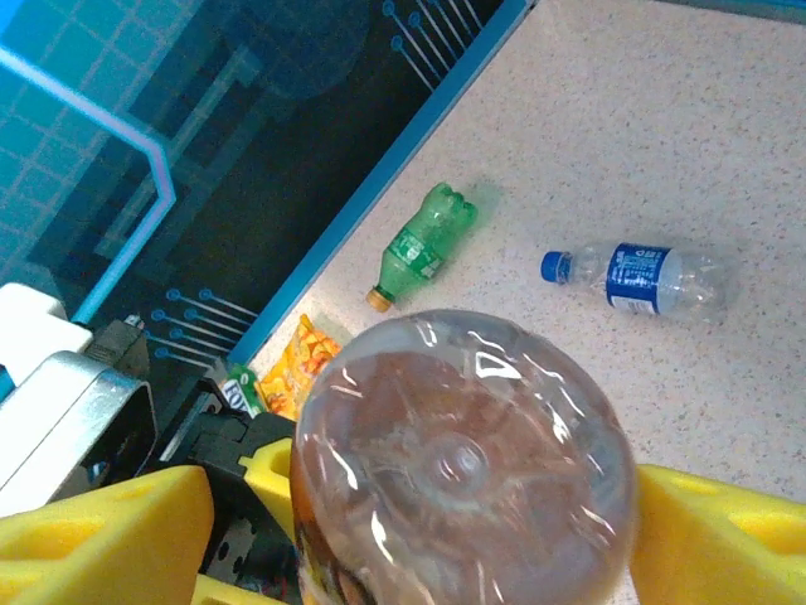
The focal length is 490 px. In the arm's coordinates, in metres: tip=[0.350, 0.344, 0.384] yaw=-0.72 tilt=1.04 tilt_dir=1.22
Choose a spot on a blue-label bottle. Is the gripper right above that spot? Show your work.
Blue-label bottle: pixel (636, 277)
Where the gripper would land: (670, 537)
Gap right in the picture ≈ 0.026 m (as if seen from straight overhead; perspective puts the point's pixel left of the landing spot)
Gap up in the picture ≈ 0.188 m
Picture right, in the arm's axes = (cos(yaw), sin(yaw)) = (cos(-0.72), sin(-0.72)) = (0.752, -0.659)
Picture up, in the arm's axes = (-sin(yaw), cos(yaw)) = (0.659, 0.752)
Move = gap right × picture right + gap up × picture up = 0.026 × (0.752, -0.659) + 0.188 × (0.659, 0.752) = (0.143, 0.124) m
Target = tip + move = (0.350, 0.344) + (0.143, 0.124) = (0.493, 0.468) m
Distance to move = √(0.143² + 0.124²) = 0.189 m
Lined up (within 0.02 m)? 0.189 ≥ 0.02, so no
